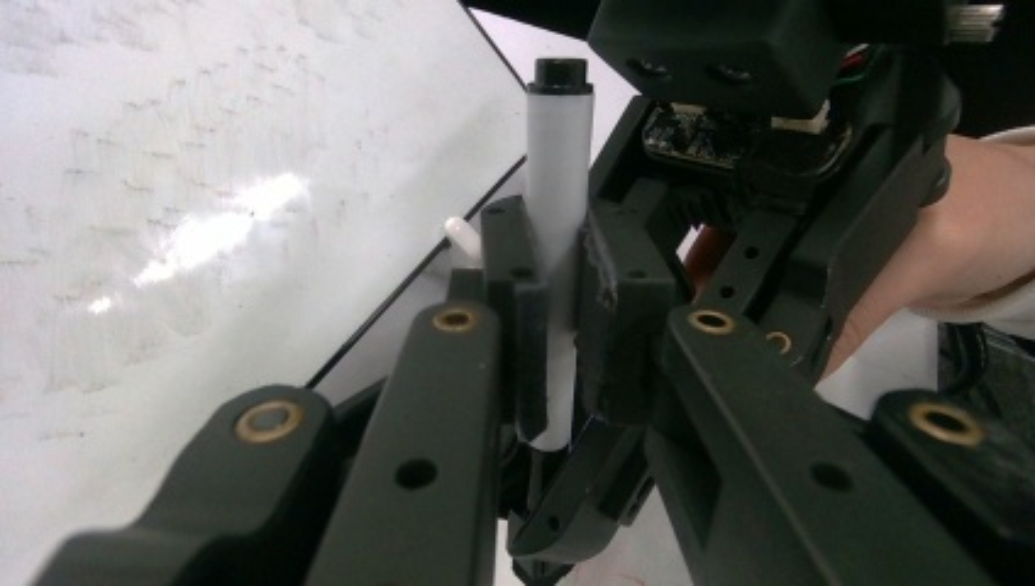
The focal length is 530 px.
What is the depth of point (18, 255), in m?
0.150
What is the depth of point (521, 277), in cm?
8.6
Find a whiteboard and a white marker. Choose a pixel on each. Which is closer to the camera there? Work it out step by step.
Whiteboard: at (250, 140), depth ≈ 20.0 cm
White marker: at (557, 91), depth ≈ 9.2 cm
Compare the depths: 9.2 < 20.0
Closer to the camera: white marker
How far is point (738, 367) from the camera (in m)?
0.069
